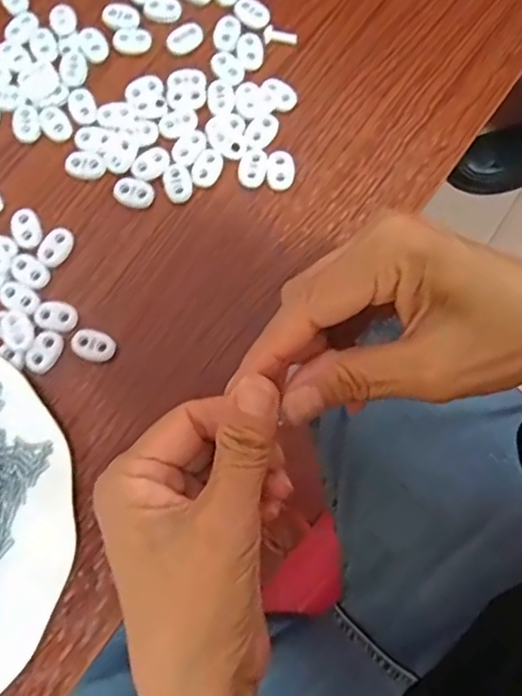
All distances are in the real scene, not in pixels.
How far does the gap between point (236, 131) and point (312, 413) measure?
0.602 ft

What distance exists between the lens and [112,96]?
0.339 metres

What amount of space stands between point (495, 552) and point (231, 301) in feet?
0.816

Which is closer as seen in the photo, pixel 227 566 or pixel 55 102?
pixel 227 566

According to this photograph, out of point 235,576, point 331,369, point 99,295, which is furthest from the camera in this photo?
point 99,295

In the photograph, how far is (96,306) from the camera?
1.047 ft

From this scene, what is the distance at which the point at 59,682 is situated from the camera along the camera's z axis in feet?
0.930

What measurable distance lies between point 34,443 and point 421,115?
27.9 centimetres

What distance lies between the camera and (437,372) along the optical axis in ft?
0.703

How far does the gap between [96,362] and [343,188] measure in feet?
0.546

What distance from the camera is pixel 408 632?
0.396 metres

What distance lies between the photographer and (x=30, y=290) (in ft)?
1.034

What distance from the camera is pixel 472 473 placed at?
16.67 inches

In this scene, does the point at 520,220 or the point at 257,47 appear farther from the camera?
the point at 520,220

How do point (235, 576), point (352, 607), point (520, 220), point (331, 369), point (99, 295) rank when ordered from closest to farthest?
point (235, 576), point (331, 369), point (99, 295), point (352, 607), point (520, 220)

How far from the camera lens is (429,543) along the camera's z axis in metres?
0.425

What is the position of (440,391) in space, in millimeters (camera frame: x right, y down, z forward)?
(65, 16, 217)

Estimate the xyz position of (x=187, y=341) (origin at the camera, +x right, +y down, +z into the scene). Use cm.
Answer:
(-3.9, -0.3, 31.8)

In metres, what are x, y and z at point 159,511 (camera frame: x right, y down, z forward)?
(-0.037, 0.059, 0.218)

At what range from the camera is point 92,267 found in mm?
325

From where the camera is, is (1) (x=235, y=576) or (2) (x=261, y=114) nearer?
(1) (x=235, y=576)

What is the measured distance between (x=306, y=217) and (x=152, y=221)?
0.087 metres

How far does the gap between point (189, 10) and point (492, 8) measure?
0.602ft
